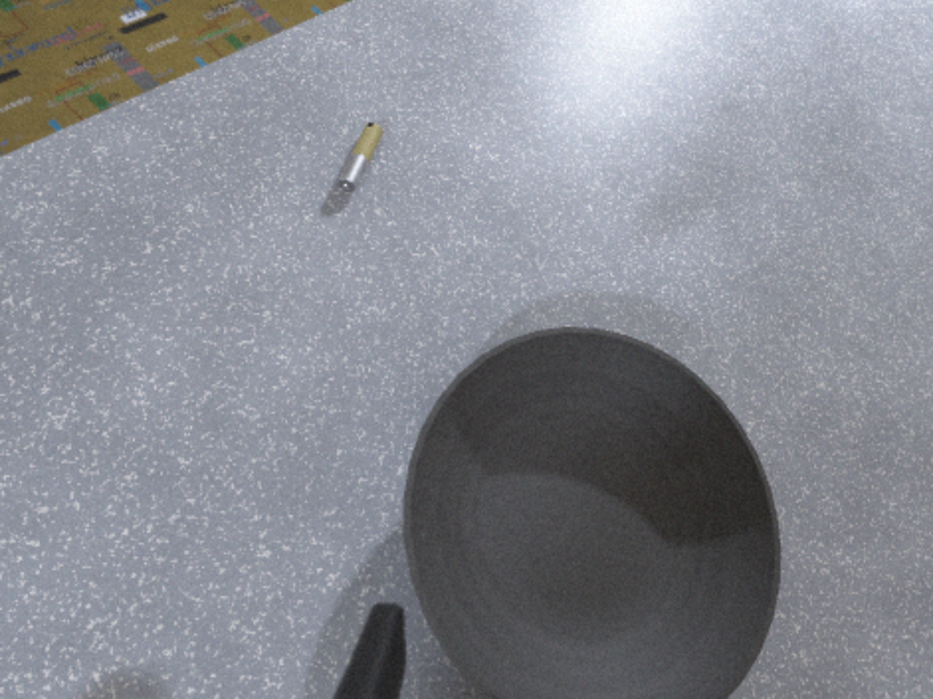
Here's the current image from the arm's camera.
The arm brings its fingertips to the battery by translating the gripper 112 mm to the left, 111 mm up and 246 mm forward.
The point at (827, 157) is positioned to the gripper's right.
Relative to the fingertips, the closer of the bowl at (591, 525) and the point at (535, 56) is the bowl.
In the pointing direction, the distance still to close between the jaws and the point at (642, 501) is 185 mm.
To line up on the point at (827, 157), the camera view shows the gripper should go up.
